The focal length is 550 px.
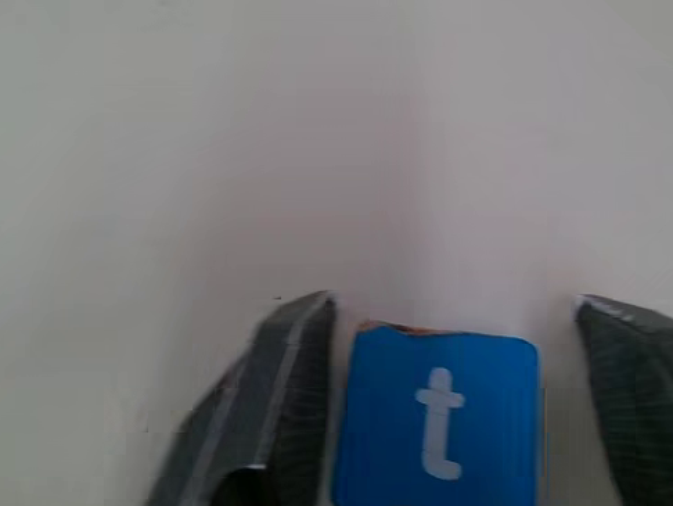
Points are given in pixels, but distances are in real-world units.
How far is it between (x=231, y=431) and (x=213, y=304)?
0.04m

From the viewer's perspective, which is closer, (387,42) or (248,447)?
(248,447)

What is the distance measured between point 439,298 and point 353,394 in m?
0.03

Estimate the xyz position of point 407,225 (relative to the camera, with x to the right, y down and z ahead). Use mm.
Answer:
(14, -5, 110)

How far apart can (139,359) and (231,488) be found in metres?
0.05

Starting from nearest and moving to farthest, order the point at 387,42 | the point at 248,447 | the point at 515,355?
the point at 248,447, the point at 515,355, the point at 387,42

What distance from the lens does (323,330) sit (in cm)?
9.4

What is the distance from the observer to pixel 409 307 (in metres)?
0.10

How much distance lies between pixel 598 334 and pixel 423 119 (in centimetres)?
6.1

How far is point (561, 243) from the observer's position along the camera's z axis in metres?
0.11

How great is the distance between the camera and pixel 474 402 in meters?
0.08

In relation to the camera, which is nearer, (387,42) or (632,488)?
(632,488)

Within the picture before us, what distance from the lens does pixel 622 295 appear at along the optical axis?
100 millimetres

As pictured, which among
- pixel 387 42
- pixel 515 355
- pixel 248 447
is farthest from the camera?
pixel 387 42

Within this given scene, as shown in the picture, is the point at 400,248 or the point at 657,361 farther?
the point at 400,248

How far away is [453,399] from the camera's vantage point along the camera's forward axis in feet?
0.28

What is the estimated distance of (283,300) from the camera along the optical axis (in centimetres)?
10.4

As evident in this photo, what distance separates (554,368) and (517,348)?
1.3 centimetres

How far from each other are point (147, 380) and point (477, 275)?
0.06 m

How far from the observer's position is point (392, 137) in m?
0.12

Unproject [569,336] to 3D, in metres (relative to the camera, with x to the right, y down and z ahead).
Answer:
(0.043, 0.015, 0.097)

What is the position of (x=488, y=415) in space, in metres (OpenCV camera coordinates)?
(0.023, 0.025, 0.082)

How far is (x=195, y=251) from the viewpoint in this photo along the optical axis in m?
0.11
